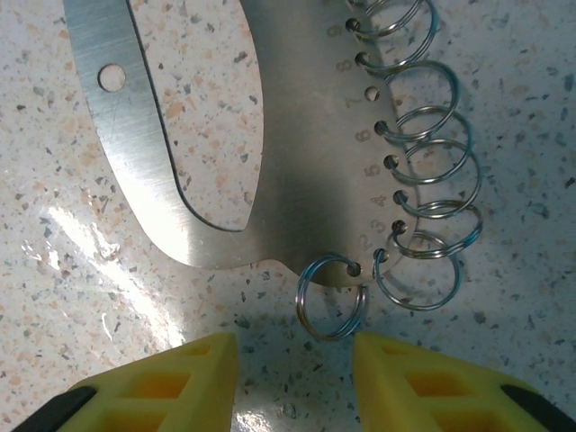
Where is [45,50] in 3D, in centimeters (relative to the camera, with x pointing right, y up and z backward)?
(-7.0, 4.9, -10.0)

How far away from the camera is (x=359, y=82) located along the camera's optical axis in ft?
0.333

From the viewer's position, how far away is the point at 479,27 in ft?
0.335

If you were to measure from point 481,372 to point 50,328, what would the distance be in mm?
112

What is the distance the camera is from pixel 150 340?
0.102 metres

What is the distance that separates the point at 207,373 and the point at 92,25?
0.100m

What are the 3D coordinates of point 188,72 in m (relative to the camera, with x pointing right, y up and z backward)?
(-0.029, 0.042, -0.101)

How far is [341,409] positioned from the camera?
0.340 feet

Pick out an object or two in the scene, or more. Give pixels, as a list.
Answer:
- end split ring [331,298]

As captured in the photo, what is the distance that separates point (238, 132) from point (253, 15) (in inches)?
1.34

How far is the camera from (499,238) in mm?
103

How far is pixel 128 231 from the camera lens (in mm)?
102

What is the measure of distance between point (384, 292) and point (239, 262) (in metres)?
0.043

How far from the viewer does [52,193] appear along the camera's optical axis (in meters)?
0.101

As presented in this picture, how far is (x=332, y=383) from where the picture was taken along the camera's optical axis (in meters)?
0.103
